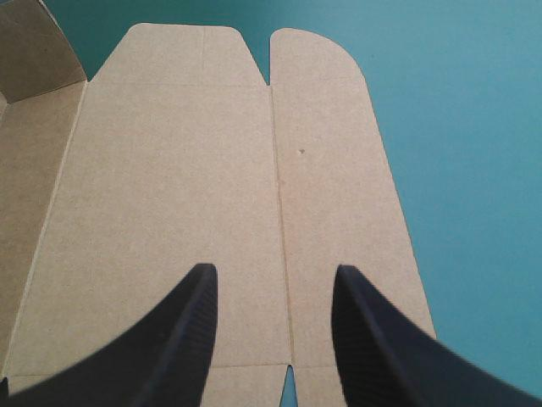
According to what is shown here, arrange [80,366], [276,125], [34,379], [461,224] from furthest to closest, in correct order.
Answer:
1. [276,125]
2. [461,224]
3. [34,379]
4. [80,366]

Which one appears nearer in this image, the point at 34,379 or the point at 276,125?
the point at 34,379

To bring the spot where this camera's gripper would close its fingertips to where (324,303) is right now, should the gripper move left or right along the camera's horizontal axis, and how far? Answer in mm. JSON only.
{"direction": "right", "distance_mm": 39}

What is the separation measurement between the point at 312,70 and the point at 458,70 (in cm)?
15.1

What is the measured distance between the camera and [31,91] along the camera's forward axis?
44.5 cm

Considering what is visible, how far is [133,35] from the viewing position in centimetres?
49.5

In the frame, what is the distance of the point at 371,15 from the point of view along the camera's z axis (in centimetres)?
50.1

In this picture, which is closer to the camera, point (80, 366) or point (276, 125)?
point (80, 366)

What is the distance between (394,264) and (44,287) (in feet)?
0.860

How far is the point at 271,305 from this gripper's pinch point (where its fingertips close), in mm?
192

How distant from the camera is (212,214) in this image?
1.150 feet

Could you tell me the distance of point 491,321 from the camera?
0.292 metres

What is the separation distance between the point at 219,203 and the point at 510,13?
40.6 centimetres

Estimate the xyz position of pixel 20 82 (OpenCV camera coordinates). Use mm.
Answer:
(-259, -105, 439)

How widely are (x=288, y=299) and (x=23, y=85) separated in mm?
355

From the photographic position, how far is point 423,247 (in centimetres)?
32.6

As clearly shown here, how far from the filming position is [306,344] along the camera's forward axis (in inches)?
11.40

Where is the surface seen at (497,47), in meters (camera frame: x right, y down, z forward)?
(0.246, -0.148, 0.456)

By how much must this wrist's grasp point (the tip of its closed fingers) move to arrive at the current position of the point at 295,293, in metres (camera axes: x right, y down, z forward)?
(0.017, 0.049, 0.188)

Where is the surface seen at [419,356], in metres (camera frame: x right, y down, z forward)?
(0.027, 0.031, 0.075)

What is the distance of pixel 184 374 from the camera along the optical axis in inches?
3.31

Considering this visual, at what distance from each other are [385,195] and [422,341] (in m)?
0.283

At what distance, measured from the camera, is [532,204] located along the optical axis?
0.343 metres

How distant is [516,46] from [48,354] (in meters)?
0.520

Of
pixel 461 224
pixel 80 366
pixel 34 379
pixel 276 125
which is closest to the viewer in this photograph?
pixel 80 366

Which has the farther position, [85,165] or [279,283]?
[85,165]

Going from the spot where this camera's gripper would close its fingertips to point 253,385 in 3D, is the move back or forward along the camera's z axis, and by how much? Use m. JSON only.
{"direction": "forward", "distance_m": 0.154}
